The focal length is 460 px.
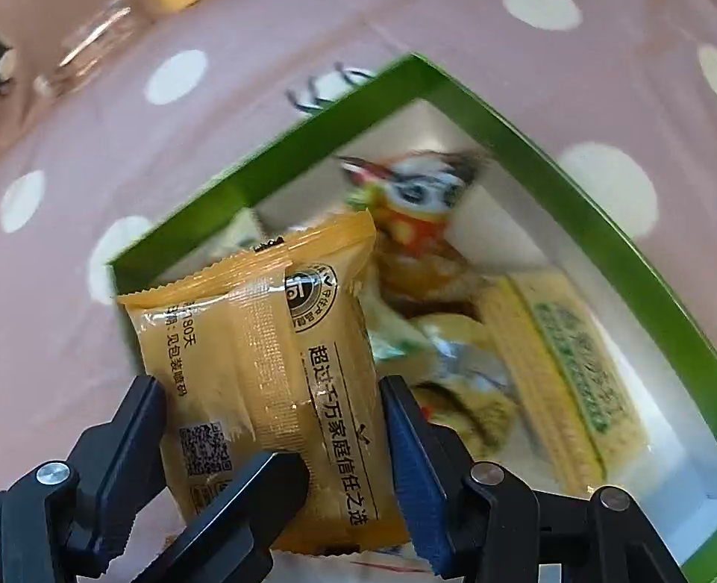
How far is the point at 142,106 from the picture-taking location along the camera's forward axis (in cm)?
37.0

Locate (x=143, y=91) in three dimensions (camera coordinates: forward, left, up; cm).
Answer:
(38.0, 20.2, 19.5)

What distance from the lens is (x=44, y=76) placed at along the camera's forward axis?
431 millimetres

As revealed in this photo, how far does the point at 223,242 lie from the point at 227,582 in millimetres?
201

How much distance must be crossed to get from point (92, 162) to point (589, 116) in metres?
0.41

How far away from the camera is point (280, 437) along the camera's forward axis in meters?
0.11

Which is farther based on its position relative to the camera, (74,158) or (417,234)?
(74,158)

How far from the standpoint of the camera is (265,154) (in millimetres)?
220

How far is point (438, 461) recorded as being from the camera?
0.09 m

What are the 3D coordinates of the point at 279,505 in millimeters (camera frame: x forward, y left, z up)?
(95, 16, -49)

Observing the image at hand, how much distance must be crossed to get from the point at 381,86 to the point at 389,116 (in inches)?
0.88

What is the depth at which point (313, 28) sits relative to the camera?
35.0 centimetres

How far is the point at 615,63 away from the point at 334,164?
9.39 inches

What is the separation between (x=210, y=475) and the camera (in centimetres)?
10.7

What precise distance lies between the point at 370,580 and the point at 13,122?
0.65 metres

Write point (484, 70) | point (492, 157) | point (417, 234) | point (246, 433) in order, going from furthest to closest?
point (484, 70), point (492, 157), point (417, 234), point (246, 433)

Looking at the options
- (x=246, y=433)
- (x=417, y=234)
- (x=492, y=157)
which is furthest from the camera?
(x=492, y=157)

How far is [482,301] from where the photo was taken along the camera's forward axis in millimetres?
197

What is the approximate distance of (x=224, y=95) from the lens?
1.126 ft

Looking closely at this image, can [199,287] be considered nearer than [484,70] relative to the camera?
Yes

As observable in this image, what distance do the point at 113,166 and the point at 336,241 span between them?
32.1 cm

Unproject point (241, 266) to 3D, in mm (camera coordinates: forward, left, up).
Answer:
(119, 31, 7)
